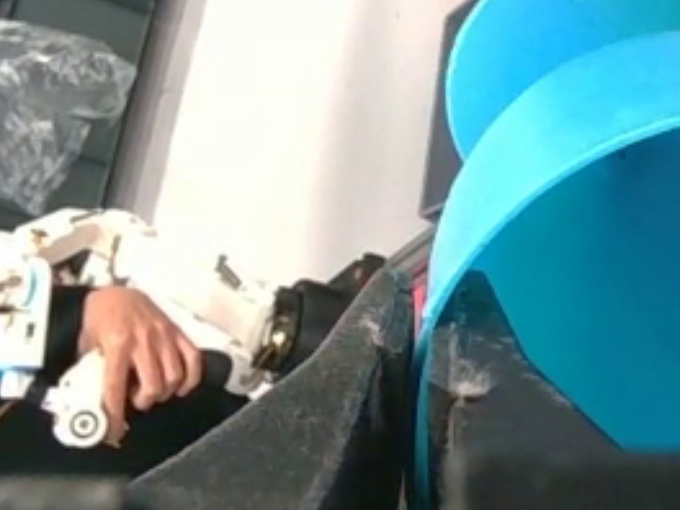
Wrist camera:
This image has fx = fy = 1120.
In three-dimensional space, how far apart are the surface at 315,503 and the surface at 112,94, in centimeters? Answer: 225.9 cm or so.
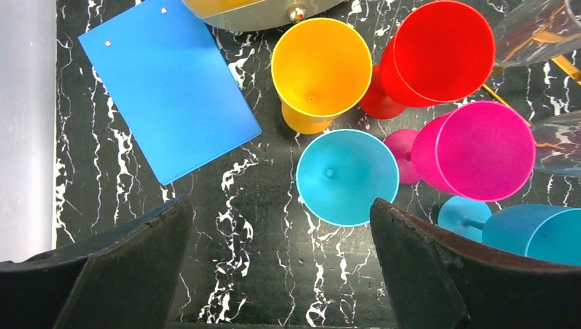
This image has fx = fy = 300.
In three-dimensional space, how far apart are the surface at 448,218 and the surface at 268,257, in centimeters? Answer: 25.5 cm or so.
